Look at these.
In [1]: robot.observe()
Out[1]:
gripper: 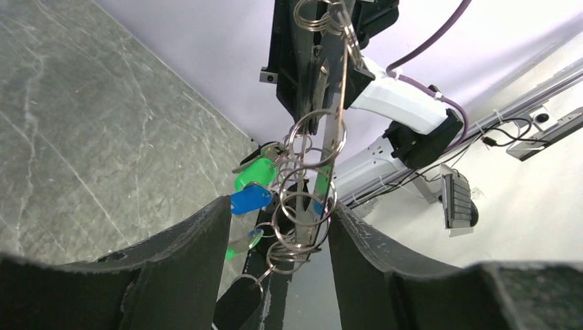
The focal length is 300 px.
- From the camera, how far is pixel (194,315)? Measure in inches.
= 3.7
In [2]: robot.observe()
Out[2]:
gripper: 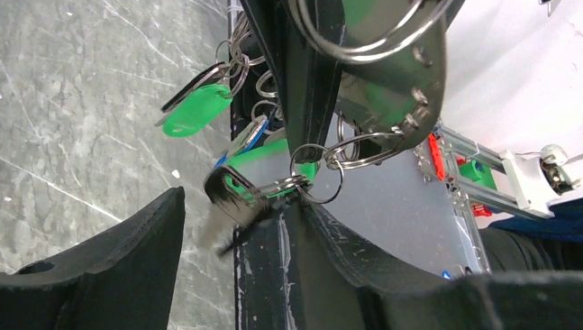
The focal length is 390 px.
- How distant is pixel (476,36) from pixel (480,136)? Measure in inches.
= 29.7
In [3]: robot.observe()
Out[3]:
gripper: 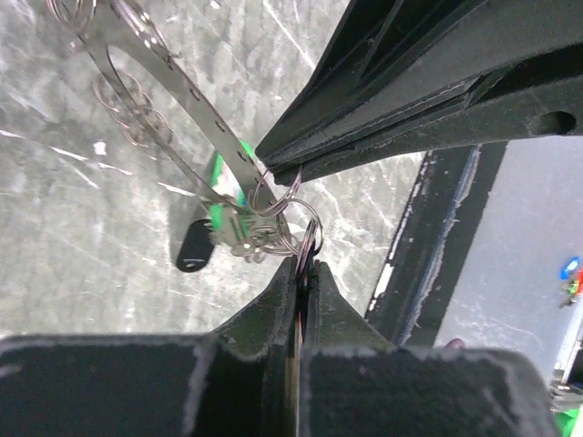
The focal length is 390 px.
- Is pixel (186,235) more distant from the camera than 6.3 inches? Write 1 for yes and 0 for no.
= 1
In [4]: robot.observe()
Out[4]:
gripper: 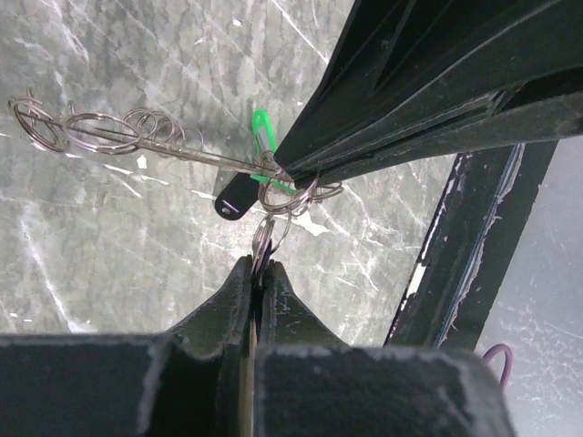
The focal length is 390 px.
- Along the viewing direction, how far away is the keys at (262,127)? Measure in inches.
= 11.0
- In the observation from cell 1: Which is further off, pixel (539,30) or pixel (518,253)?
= pixel (518,253)
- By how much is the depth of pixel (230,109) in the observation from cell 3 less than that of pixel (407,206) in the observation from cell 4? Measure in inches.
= 3.4
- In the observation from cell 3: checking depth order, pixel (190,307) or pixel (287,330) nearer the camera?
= pixel (287,330)
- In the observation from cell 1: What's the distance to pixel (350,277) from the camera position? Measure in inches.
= 3.5
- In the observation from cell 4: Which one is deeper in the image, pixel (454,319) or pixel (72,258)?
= pixel (454,319)
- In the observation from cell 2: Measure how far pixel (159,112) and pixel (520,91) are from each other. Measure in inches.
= 67.6
